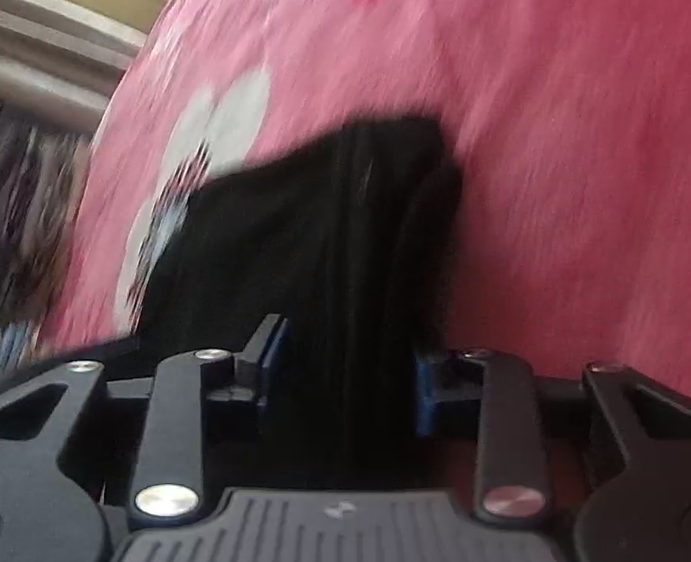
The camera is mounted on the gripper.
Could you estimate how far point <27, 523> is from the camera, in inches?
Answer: 2.1 in
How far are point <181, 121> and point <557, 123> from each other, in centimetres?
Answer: 38.8 cm
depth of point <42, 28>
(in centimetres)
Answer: 162.3 cm
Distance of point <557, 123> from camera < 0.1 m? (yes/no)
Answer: no
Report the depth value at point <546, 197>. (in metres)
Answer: 0.137 m
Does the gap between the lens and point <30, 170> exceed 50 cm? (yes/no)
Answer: yes
